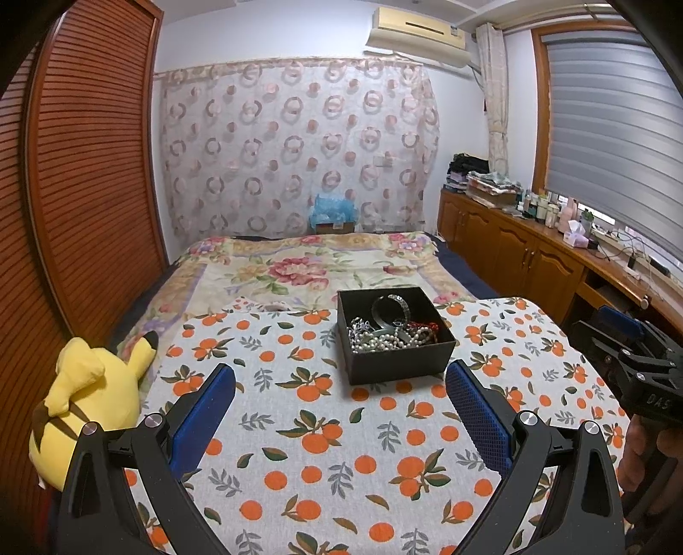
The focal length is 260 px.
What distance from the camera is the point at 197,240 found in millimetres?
2016

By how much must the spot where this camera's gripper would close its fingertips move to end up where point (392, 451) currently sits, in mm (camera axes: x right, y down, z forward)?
(52, 128, 97)

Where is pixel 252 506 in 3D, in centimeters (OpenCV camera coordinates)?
(-8.0, 19.5, 16.7)

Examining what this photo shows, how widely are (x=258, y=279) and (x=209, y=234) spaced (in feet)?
4.21

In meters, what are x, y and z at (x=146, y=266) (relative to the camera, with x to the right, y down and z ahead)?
(-0.883, -0.111, 0.950)

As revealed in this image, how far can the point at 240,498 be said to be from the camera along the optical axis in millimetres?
173

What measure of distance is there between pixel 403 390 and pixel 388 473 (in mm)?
109

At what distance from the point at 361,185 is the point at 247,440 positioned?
210.8 cm

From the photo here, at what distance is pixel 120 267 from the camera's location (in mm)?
745

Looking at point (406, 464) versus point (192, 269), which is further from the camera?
point (192, 269)

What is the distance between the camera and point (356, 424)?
0.26 metres

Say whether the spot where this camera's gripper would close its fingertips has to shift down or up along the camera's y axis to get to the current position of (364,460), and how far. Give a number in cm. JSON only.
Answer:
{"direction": "down", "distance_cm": 13.2}

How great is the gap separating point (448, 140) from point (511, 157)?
583 millimetres

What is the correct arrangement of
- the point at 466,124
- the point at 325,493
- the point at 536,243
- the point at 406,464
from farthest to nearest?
the point at 466,124, the point at 536,243, the point at 406,464, the point at 325,493

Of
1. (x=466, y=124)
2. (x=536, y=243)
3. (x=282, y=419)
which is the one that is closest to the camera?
(x=282, y=419)

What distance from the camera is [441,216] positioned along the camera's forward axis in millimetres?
2250

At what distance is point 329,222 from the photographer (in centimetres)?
199.9

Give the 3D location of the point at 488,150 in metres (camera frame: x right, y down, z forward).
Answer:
(1.369, -1.306, 1.915)

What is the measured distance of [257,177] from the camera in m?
1.87

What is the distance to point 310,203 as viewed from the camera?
81.45 inches

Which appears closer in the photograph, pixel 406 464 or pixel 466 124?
pixel 406 464

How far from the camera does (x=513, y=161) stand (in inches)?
64.45

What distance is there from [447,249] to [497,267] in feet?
1.55

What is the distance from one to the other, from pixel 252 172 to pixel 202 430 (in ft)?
6.95

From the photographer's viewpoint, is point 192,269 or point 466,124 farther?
point 466,124

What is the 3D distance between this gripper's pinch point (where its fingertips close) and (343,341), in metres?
0.22

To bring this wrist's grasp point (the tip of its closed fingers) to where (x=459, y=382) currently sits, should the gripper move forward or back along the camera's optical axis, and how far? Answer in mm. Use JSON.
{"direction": "back", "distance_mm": 35}
